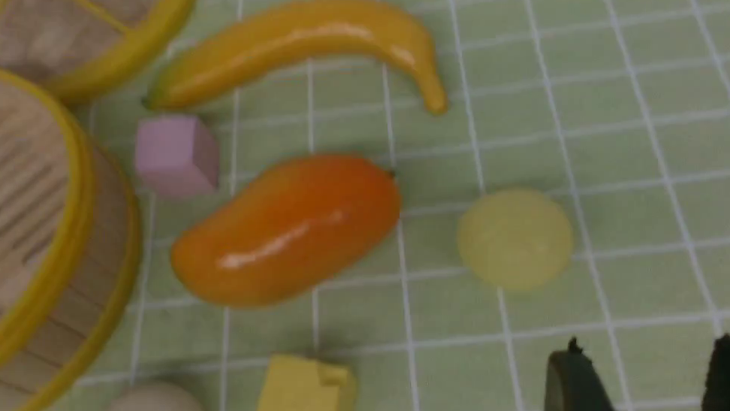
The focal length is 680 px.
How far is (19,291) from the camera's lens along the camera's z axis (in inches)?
14.29

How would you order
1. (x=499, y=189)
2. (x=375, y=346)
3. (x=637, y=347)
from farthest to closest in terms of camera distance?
(x=499, y=189) → (x=375, y=346) → (x=637, y=347)

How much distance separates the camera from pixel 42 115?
0.424 meters

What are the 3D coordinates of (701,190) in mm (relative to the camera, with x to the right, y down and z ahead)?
(175, -8, 353)

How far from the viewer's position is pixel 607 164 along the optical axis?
372 millimetres

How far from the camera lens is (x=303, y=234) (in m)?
0.328

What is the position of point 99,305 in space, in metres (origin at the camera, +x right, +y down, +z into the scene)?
(-0.139, 0.053, 0.360)

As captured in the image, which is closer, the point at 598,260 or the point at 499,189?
the point at 598,260

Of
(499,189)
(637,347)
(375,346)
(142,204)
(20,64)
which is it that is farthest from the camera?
(20,64)

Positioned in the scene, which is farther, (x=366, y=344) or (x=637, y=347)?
(x=366, y=344)

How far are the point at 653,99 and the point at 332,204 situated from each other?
197 millimetres

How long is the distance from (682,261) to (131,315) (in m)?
0.291

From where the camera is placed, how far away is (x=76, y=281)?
34.1 cm

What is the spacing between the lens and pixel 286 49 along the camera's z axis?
1.415ft

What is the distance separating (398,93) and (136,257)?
18.3 cm

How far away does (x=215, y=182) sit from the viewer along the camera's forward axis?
40.6cm

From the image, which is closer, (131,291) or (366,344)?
(366,344)

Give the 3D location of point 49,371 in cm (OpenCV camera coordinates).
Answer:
(-15.9, 8.4, 34.5)

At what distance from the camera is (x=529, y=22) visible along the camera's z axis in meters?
0.433

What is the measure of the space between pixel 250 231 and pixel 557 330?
15.7 cm

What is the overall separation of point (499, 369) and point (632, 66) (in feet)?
0.657

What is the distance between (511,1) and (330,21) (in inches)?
4.69

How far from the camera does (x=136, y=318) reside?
37.6cm
